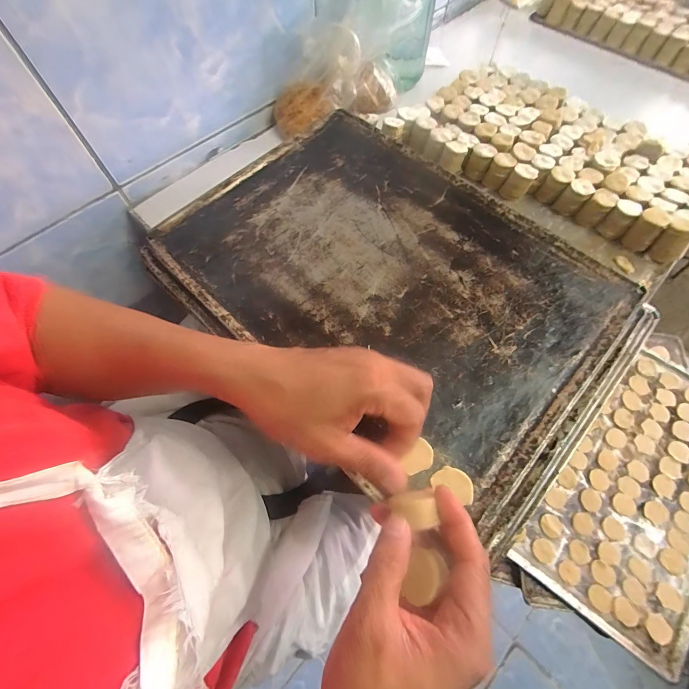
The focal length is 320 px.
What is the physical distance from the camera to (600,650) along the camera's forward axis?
952 mm

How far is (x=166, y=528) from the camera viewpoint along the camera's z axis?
22.7 cm

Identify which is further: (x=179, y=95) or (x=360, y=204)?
(x=179, y=95)

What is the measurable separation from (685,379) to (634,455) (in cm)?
19.2

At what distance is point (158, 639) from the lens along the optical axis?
0.206 m

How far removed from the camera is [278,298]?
0.349 m

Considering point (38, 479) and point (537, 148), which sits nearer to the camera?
point (38, 479)

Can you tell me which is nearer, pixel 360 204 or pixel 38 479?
pixel 38 479

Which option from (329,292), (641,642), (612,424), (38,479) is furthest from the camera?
(612,424)

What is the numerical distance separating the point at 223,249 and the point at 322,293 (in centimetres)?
13.0

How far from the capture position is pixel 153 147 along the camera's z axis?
465 mm

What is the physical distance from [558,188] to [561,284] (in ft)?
0.723

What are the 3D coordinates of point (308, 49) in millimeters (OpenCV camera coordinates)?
(-56, -466, 508)

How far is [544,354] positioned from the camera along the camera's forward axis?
1.041 feet

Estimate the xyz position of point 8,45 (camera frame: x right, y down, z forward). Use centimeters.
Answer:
(-33.0, -29.3, 31.5)

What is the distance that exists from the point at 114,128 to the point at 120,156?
3.5cm

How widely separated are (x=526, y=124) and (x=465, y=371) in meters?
0.460

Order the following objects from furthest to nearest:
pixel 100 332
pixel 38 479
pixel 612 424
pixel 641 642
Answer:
pixel 612 424, pixel 641 642, pixel 100 332, pixel 38 479

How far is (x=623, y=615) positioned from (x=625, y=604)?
1.3 cm

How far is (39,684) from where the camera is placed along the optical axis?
6.00 inches

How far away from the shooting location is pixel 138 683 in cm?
18.4

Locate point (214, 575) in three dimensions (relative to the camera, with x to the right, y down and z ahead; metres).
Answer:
(-0.096, 0.170, 0.238)

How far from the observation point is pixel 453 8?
0.766m
